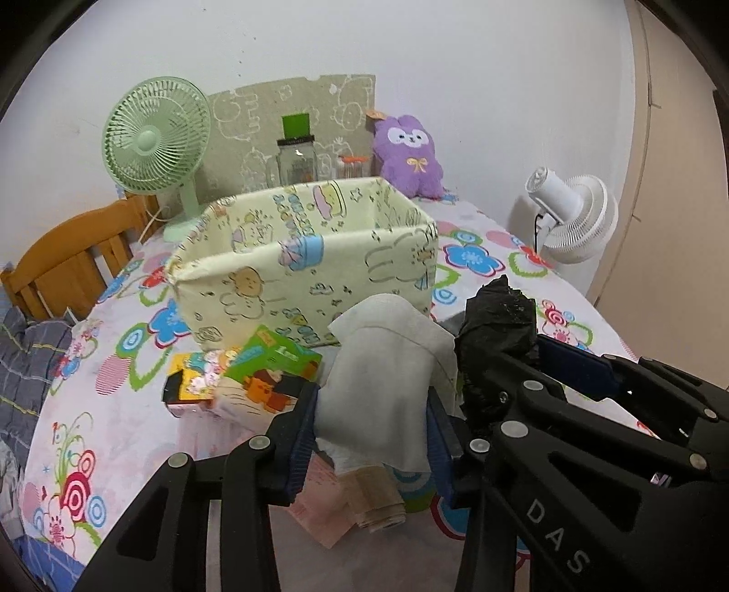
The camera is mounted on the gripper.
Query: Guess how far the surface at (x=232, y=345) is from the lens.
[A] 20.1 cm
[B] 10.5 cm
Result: A
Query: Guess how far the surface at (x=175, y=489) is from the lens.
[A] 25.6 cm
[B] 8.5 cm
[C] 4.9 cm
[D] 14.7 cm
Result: C
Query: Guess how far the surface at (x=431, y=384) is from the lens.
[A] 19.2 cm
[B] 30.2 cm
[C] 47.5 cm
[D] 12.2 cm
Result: D
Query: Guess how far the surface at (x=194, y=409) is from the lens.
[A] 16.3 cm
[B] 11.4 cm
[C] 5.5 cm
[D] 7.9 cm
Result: A
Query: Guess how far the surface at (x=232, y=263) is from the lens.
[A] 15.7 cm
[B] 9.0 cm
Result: A
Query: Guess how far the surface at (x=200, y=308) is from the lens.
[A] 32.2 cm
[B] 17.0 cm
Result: B
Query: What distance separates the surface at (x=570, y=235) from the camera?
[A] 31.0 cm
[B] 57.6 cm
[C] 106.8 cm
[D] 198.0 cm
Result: B
